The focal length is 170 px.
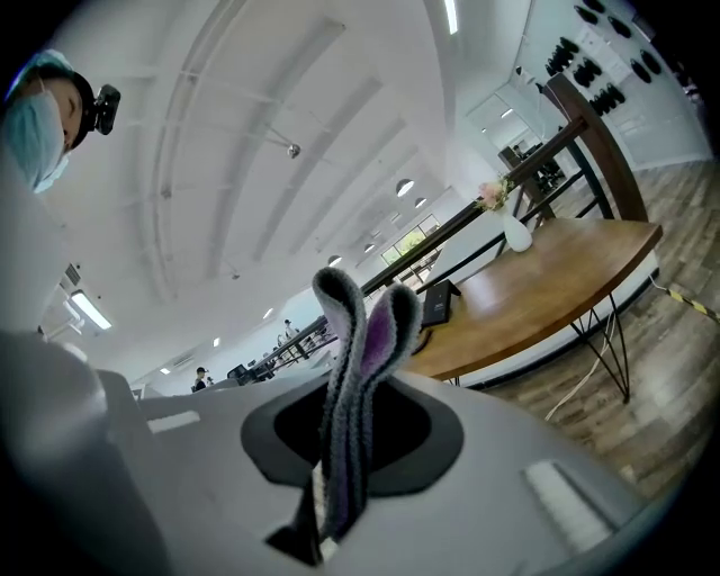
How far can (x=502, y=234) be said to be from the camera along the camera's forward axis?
0.88 metres

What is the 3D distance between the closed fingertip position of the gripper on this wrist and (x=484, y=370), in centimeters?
174.6

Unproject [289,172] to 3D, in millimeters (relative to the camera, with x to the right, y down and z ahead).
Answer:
(-1612, -2706, 3461)

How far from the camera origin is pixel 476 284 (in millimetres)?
810

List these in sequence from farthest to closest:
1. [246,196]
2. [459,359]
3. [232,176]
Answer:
[246,196], [232,176], [459,359]

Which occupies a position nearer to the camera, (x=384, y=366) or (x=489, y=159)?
(x=384, y=366)

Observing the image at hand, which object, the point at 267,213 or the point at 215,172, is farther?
the point at 267,213

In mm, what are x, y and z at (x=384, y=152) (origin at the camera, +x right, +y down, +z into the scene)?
(764, -3886, 4174)

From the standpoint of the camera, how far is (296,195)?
4233mm

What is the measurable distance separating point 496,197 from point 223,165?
12.912ft

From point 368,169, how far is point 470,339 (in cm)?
551.7

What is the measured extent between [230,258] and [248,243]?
70.6 cm

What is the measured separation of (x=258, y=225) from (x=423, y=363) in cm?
516.0

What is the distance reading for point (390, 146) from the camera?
4.04 metres

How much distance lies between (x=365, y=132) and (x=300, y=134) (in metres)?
1.63

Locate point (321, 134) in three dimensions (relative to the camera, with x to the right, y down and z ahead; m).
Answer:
(-0.800, -3.341, 2.974)

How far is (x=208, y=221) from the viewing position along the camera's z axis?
2938 mm

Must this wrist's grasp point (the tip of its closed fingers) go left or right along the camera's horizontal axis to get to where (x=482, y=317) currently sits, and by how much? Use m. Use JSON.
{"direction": "right", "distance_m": 0.476}

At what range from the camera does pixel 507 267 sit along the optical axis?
679 mm

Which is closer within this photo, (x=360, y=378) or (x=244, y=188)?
(x=360, y=378)

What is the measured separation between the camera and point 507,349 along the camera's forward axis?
357mm

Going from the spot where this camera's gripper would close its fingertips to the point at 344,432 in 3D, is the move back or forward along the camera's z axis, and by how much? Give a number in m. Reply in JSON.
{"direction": "back", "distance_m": 0.041}

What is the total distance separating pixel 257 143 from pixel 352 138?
7.488ft

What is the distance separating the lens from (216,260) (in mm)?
4062

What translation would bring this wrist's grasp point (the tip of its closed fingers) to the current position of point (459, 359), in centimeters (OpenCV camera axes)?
(33.0, 17.8, 36.6)

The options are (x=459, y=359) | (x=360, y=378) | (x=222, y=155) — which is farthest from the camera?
(x=222, y=155)

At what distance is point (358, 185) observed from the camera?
5.03 m
